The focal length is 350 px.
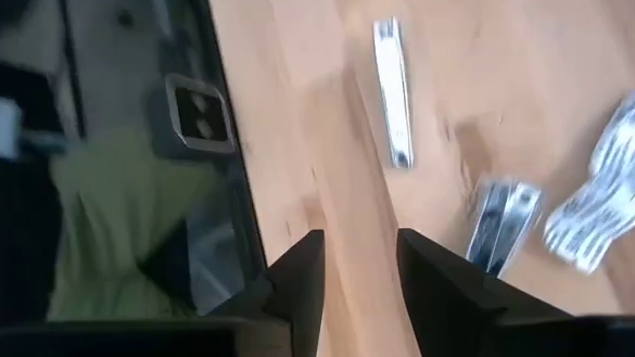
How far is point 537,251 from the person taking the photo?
0.17 meters

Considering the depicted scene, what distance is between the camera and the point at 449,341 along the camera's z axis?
6.9 centimetres

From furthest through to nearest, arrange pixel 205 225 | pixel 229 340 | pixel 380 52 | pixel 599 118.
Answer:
1. pixel 205 225
2. pixel 380 52
3. pixel 599 118
4. pixel 229 340

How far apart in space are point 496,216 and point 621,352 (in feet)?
0.48

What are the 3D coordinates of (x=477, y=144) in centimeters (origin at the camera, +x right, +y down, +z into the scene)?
(8.4, -1.8, 18.1)

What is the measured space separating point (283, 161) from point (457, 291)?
18.1 cm

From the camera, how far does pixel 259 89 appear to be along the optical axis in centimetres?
24.9

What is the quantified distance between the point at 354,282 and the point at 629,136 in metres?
0.15

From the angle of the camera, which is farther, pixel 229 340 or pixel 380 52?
pixel 380 52

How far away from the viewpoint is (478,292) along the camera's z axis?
0.210 ft

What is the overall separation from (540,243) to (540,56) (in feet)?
0.30

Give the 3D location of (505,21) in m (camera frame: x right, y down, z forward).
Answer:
(0.098, -0.082, 0.178)

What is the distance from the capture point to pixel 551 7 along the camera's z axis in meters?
0.17

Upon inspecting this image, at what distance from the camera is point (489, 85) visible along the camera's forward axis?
180mm

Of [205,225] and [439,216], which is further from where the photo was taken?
[205,225]

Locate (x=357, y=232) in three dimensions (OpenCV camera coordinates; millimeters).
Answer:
(24, 32, 210)

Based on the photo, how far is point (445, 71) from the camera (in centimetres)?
19.1

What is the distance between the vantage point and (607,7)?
15.8 cm

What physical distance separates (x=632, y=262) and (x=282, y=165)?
0.627 ft

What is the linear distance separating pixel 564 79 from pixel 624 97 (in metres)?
0.03

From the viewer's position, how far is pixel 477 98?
183mm

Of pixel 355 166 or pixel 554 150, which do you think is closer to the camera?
pixel 554 150

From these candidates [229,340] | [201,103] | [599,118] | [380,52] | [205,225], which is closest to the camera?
[229,340]
